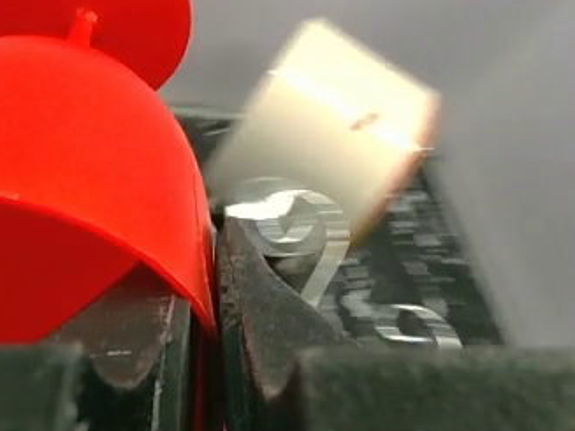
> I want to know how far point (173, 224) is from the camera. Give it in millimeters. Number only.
105
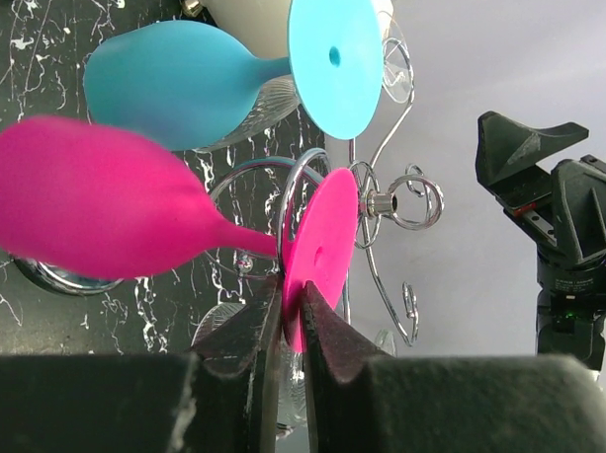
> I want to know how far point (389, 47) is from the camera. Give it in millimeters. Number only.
270
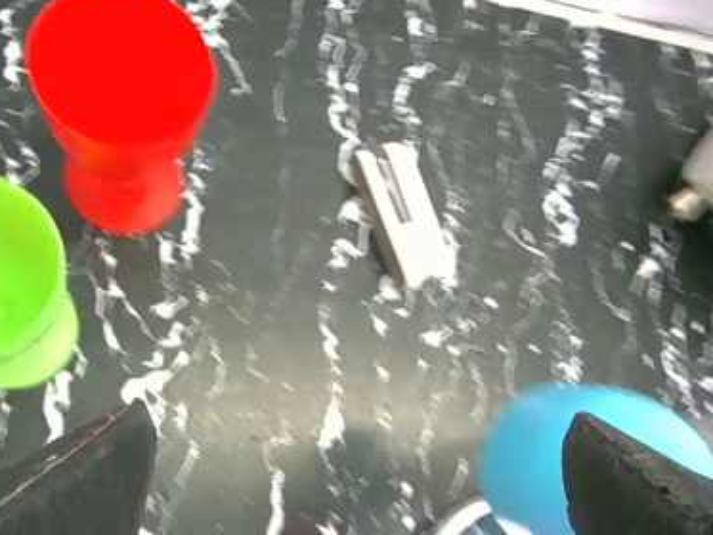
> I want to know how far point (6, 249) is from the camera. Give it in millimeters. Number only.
342
